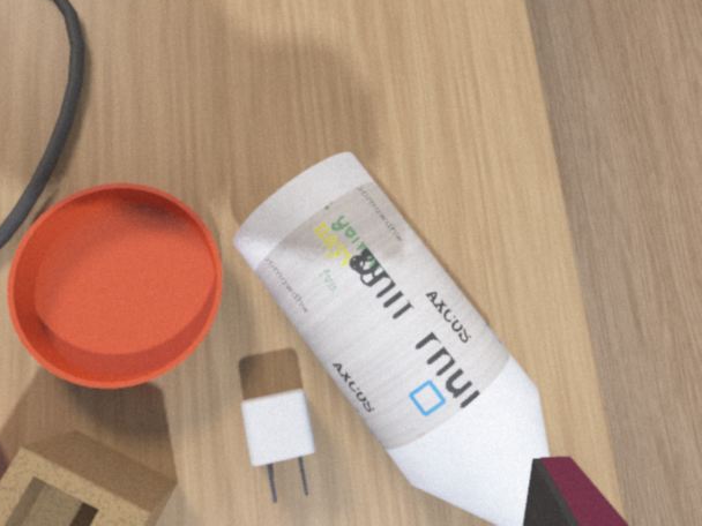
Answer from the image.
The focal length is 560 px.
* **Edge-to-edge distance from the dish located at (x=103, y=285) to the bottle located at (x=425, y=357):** 8 millimeters
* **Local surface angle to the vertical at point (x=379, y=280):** 89 deg
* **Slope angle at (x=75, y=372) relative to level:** 79 deg
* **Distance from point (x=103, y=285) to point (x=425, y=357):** 141 millimeters
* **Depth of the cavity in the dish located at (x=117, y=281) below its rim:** 15 millimeters
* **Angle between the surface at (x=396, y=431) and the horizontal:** 56 deg
